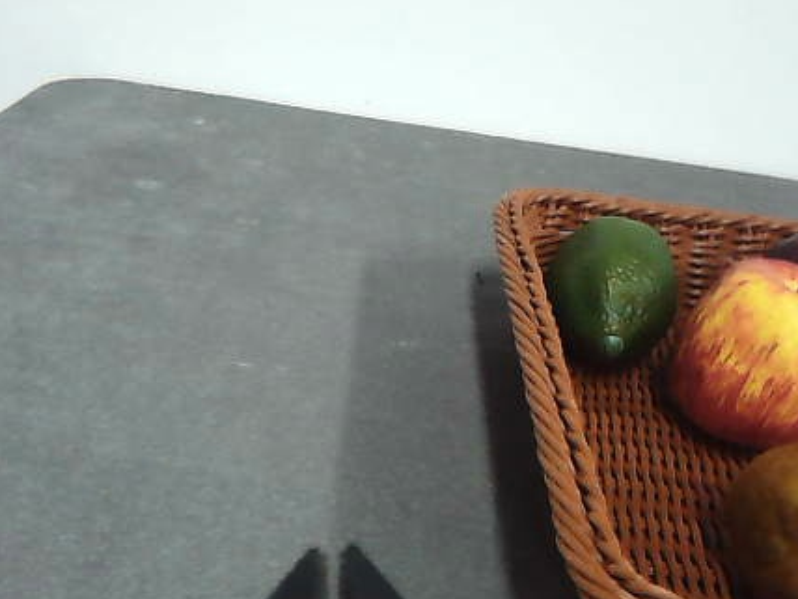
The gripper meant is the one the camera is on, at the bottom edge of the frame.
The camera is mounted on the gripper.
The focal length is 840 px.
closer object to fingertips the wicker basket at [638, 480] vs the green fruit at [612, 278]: the wicker basket
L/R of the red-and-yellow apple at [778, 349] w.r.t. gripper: right
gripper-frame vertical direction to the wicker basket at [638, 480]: down
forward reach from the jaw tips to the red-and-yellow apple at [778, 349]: 7 inches
